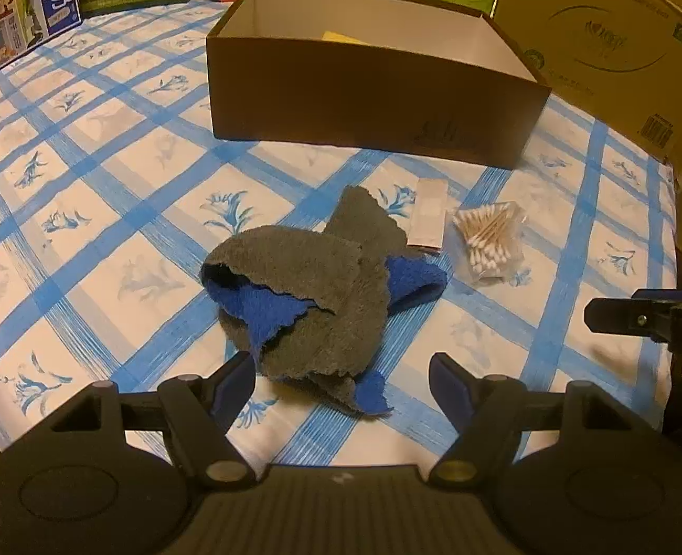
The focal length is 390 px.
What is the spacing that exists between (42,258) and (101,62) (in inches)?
15.98

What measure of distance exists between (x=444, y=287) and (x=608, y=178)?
350mm

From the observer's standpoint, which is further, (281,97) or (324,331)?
(281,97)

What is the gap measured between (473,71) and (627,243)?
0.272 m

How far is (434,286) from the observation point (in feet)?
1.015

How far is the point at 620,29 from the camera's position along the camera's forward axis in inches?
15.93

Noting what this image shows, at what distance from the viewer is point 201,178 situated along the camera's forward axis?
0.346 meters

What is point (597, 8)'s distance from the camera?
405 mm

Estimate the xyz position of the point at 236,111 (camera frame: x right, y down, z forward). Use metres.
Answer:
(-0.104, -0.163, 0.353)

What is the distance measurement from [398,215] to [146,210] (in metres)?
0.230

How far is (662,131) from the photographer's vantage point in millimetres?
468

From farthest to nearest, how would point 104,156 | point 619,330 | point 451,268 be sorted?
point 104,156 → point 451,268 → point 619,330

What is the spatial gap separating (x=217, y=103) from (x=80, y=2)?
0.692 m

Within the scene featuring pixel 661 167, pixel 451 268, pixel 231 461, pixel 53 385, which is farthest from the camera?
pixel 661 167

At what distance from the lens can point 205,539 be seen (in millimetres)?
44

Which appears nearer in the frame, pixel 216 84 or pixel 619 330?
pixel 619 330

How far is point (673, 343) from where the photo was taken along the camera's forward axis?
0.136 meters

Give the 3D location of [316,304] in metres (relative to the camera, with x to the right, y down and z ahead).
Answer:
(-0.015, 0.016, 0.237)

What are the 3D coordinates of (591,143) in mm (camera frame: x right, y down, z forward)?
(388, -204, 488)

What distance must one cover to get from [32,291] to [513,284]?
0.418 metres

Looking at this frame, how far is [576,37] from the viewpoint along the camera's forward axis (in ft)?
1.535

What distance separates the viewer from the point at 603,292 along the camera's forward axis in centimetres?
32.8

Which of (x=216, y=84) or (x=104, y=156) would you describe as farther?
(x=104, y=156)
